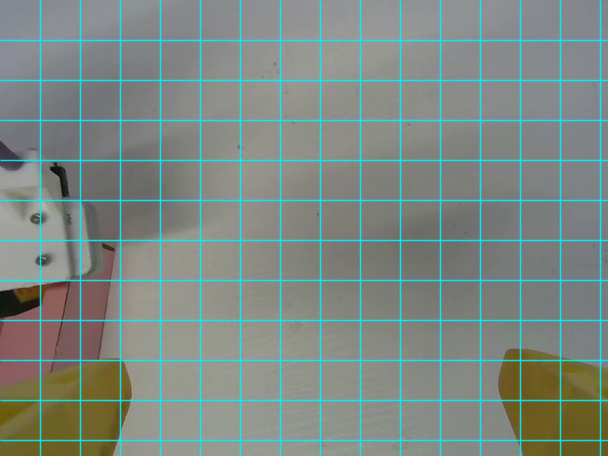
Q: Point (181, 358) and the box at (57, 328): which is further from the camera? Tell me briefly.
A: The farther one is point (181, 358).
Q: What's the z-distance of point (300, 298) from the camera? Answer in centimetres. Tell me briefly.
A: It's roughly 22.6 cm from the lens.
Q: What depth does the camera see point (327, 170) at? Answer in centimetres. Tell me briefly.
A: It's roughly 24.7 cm from the lens.
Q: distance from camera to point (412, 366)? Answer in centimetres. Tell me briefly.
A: Close to 19.7 cm.
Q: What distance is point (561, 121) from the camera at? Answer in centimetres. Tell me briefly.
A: It's roughly 21.2 cm from the lens.
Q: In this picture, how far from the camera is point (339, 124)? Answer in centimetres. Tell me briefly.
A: The depth is 25.5 cm.
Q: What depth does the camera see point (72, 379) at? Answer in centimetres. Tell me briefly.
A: I'd say 7.9 cm.
